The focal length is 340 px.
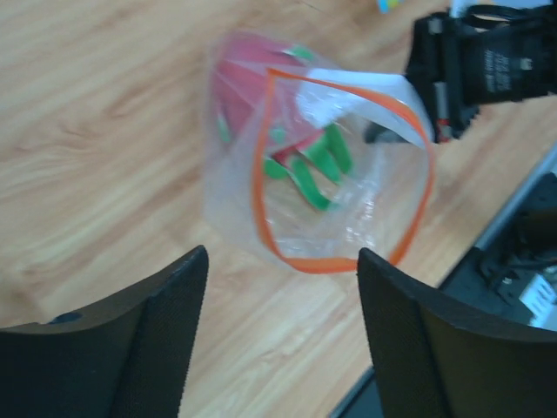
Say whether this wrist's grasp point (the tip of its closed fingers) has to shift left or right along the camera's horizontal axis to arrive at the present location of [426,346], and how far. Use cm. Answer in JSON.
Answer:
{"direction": "right", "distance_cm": 3.4}

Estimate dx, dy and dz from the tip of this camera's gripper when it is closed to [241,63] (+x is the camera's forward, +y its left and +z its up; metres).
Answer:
(0.125, 0.034, 0.141)

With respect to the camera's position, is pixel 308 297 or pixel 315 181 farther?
pixel 315 181

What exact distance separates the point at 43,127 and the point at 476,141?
496 mm

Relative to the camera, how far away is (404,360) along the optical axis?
9.1cm

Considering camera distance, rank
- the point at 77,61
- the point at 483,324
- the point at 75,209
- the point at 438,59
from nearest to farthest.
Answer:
1. the point at 483,324
2. the point at 438,59
3. the point at 75,209
4. the point at 77,61

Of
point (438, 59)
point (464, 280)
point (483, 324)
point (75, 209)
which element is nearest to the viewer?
point (483, 324)

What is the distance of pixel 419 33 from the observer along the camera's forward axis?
264 mm

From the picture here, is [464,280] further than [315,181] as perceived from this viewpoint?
Yes

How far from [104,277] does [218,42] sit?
0.873 feet

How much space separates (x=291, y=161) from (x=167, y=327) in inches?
10.69

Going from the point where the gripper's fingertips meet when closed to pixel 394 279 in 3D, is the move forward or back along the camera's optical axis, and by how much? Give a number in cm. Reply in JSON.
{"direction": "back", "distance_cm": 4.2}

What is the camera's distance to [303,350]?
334 mm

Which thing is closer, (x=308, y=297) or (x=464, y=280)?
(x=308, y=297)

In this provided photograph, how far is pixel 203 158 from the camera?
13.36 inches

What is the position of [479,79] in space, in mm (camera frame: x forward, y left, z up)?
(252, -147, 99)

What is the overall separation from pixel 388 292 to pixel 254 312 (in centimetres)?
24.2

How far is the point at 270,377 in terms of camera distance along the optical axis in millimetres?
320

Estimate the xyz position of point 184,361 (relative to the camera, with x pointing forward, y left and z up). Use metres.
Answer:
(0.114, 0.034, -0.051)

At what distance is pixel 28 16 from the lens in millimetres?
315

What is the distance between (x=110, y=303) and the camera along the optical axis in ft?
0.28

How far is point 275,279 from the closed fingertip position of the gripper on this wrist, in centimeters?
19.6

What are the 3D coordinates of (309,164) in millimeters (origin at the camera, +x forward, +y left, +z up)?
(370, -27, 51)

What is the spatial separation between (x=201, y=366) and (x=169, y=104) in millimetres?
253

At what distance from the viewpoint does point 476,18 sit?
0.26m

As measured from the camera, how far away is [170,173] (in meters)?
0.33

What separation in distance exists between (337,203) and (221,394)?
22.0 centimetres
